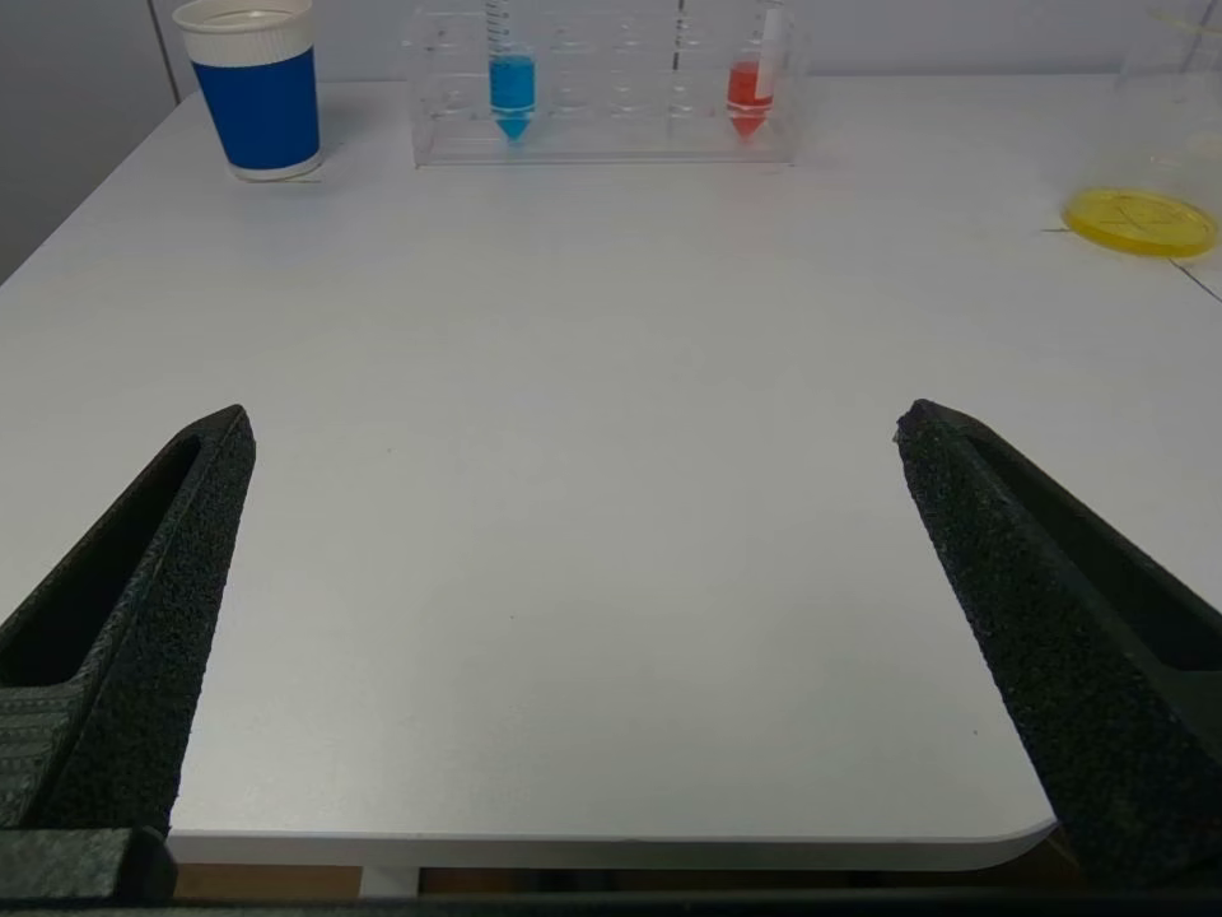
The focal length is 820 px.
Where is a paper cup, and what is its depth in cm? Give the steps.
Pixel: (260, 71)
Edges: (202, 92), (314, 85)
Size in pixels = sqrt((314 - 202)**2 + (92 - 85)**2) = 112 px
Physical size ~ 6.4 cm
Depth = focal length * physical size / size in pixels = 820 * 6.4 / 112 = 46.9 cm
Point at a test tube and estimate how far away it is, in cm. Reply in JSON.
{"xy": [509, 55], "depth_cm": 49.5}
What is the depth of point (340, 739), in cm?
22.7
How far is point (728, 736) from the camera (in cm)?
22.4
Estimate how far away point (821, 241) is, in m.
0.43
